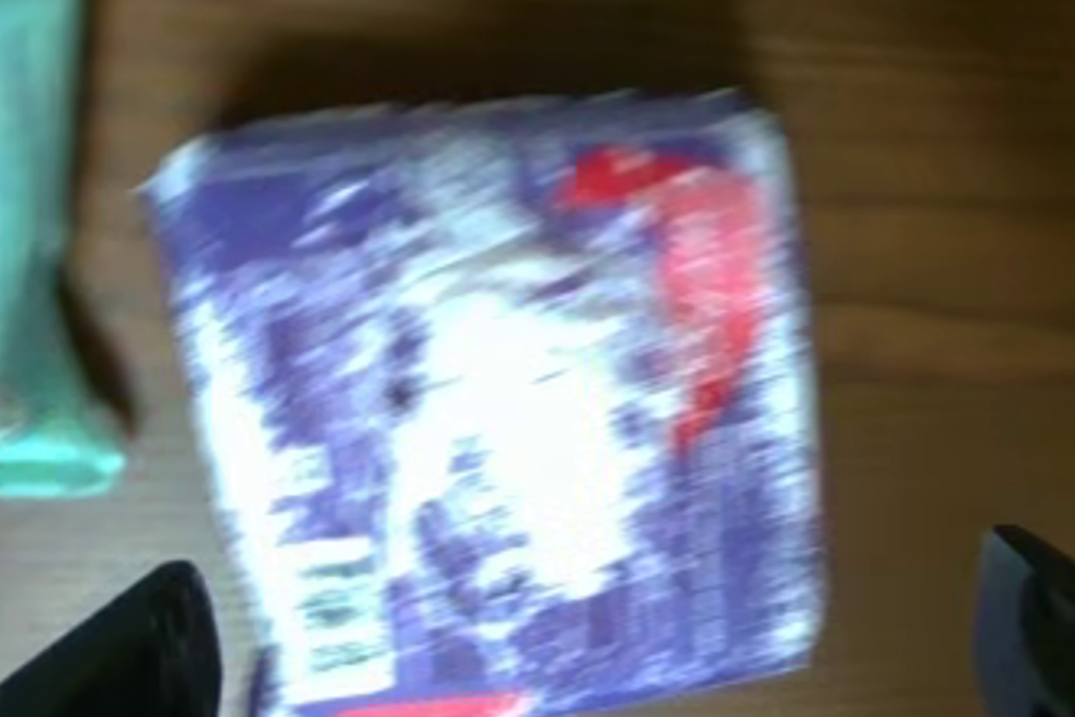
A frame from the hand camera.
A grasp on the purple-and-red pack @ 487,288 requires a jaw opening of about 0.117 m.
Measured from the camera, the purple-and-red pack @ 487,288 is 0.197 m away.
